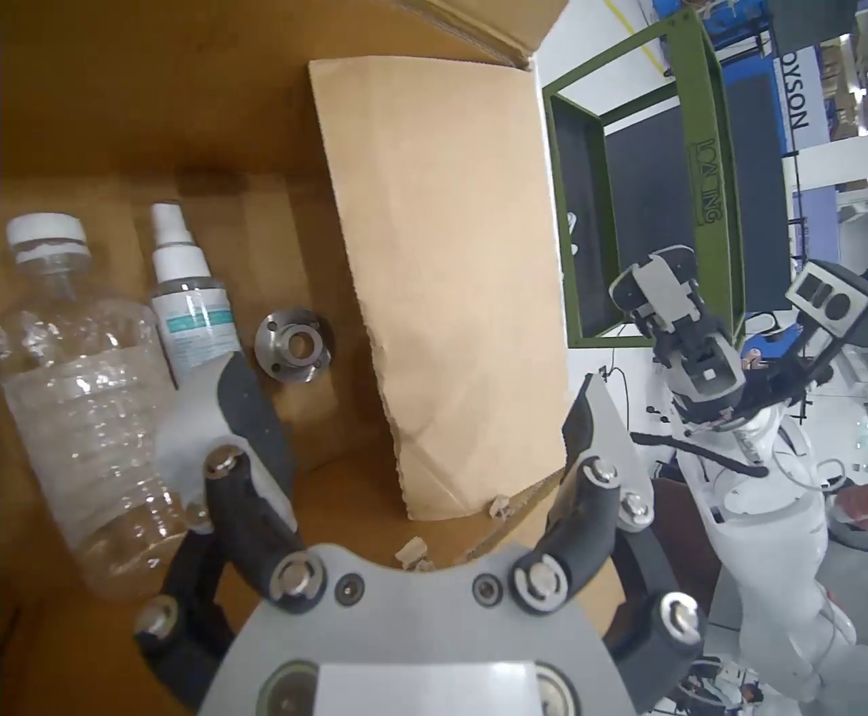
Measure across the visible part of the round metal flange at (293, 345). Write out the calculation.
True size ≈ 5.6 cm
Edges: (293, 308), (293, 382)
Size in pixels = 382 - 308 = 74 px
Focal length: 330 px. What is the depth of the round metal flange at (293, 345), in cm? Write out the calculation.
Distance from the camera = focal length * true size / size in pixels = 330 * 5.6 / 74 = 25.0 cm
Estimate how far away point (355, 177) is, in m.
0.145
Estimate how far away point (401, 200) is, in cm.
15.2
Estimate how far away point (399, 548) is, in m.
0.156
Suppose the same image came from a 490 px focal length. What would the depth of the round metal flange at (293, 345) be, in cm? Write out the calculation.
Distance from the camera = focal length * true size / size in pixels = 490 * 5.6 / 74 = 37.1 cm
